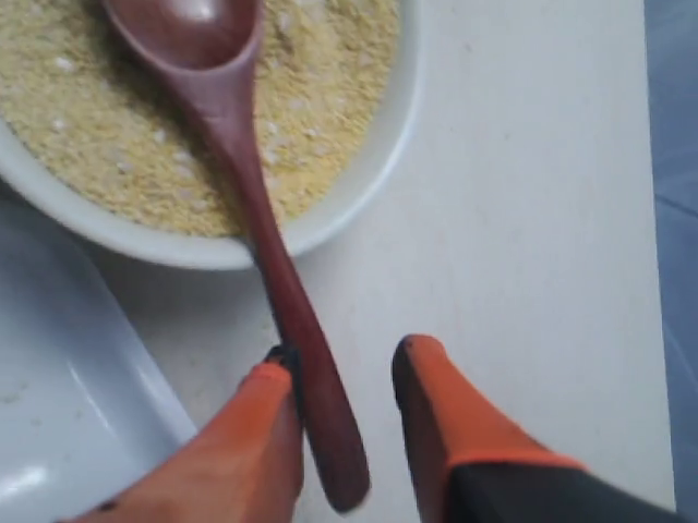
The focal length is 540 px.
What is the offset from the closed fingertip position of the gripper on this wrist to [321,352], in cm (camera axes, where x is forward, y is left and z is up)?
(0.4, 0.8, 0.7)

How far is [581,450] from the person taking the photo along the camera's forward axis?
1.053 ft

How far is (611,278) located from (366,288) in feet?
0.637

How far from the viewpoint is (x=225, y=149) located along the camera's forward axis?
13.4 cm

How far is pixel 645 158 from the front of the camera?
1.194 ft

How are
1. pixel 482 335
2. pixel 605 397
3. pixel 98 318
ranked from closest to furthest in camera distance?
1. pixel 98 318
2. pixel 482 335
3. pixel 605 397

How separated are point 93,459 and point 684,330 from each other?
49.4 cm

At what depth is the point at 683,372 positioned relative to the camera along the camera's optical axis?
19.23 inches

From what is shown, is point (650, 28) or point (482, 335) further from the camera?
point (650, 28)

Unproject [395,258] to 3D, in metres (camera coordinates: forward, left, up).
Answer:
(0.236, -0.021, -0.009)

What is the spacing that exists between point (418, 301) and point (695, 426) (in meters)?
0.395

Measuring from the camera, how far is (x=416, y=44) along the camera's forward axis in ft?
0.558

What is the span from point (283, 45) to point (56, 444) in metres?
0.131

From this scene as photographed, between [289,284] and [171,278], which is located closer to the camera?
[289,284]

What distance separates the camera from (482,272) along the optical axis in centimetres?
26.9

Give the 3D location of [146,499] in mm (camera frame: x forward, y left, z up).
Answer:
(65, 24, -31)

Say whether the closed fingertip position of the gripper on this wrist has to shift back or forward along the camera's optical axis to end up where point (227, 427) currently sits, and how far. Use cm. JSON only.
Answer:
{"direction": "back", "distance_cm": 3.7}

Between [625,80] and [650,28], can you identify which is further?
[650,28]

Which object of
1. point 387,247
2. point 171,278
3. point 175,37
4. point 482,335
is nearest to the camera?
point 175,37

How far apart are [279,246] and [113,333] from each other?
0.207 ft

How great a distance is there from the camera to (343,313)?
0.219 metres

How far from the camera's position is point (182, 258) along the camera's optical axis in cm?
12.5

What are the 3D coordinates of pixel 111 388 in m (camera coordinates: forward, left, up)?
(0.163, 0.071, -0.045)

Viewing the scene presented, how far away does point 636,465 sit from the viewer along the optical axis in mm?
358

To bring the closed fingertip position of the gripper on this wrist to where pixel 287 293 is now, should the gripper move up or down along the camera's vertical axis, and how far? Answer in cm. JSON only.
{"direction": "up", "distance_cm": 2.1}

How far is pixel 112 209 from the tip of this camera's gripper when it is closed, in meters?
0.068

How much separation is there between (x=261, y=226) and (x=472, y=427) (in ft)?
0.239
